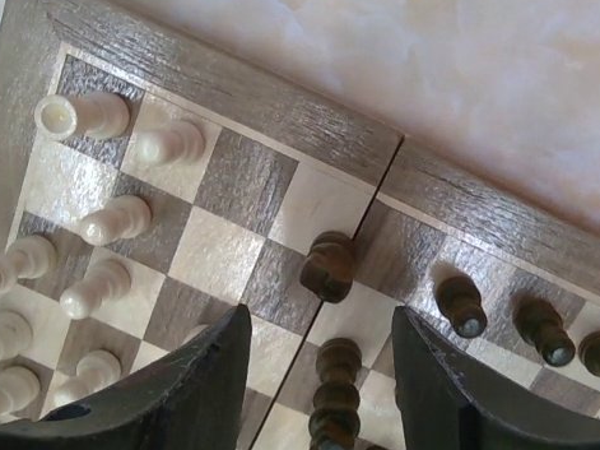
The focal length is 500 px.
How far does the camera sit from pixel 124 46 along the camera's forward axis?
178 mm

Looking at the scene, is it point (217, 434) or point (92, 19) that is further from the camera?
point (92, 19)

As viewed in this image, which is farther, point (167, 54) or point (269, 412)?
point (269, 412)

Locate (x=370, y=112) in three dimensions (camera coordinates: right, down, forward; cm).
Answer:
(2.8, -4.3, 19.5)

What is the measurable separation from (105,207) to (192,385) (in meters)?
0.108

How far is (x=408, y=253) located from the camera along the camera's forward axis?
18.0 cm

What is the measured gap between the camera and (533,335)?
16.7 cm

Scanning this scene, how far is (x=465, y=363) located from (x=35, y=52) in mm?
176

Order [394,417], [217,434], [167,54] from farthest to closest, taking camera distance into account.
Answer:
[394,417]
[167,54]
[217,434]

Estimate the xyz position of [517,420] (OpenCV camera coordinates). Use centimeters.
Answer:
(3.1, 2.8, 6.7)

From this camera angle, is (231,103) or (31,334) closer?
(231,103)

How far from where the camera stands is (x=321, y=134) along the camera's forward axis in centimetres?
17.5

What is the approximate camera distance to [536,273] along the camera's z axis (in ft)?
0.577

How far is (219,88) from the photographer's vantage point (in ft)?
0.578

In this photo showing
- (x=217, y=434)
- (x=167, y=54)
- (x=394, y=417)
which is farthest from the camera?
(x=394, y=417)

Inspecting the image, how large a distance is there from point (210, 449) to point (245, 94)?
0.119 meters

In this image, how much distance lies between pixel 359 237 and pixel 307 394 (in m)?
0.069

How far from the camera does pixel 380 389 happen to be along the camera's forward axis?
0.194 metres

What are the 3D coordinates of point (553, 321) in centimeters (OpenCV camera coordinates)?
(8.8, 3.4, 16.5)

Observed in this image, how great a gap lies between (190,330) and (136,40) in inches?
4.24

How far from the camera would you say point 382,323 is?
0.616 feet

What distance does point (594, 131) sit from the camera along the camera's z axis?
18.6 cm

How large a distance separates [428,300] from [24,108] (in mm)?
163
